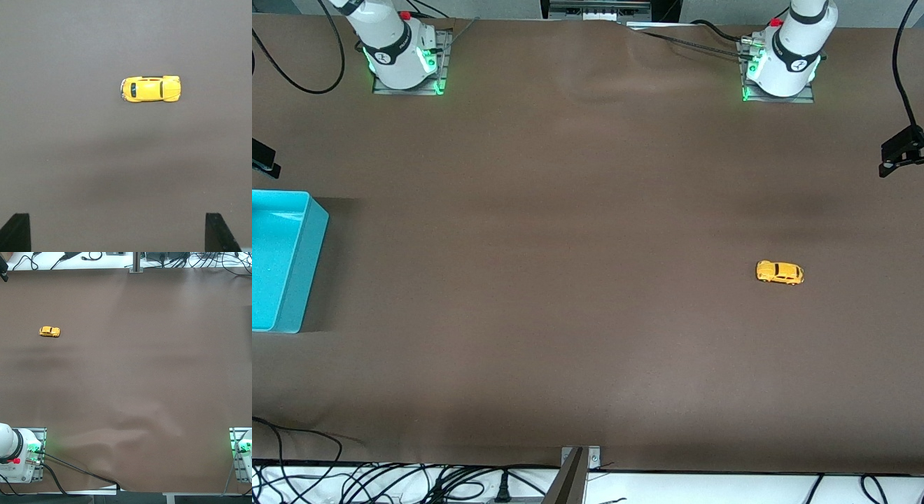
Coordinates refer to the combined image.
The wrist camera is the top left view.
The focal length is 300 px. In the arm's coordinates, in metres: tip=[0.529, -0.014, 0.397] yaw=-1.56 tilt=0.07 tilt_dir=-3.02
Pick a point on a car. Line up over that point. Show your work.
Car: pixel (150, 88)
Where the gripper would land: (130, 108)
Gap right in the picture ≈ 0.036 m
Gap up in the picture ≈ 0.038 m
Picture right, in the arm's axes = (cos(yaw), sin(yaw)) = (cos(-1.56), sin(-1.56)) = (0.011, -1.000)
Picture up, in the arm's axes = (-sin(yaw), cos(yaw)) = (1.000, 0.011)
Move = gap right * picture right + gap up * picture up = 0.036 * (0.011, -1.000) + 0.038 * (1.000, 0.011) = (0.038, -0.036) m
Goal = tip + move = (0.529, -0.014) + (0.038, -0.036) = (0.567, -0.050) m
Distance to move = sqrt(0.038^2 + (-0.036)^2) = 0.052 m
Already lined up (within 0.02 m)? 0.052 >= 0.02, so no
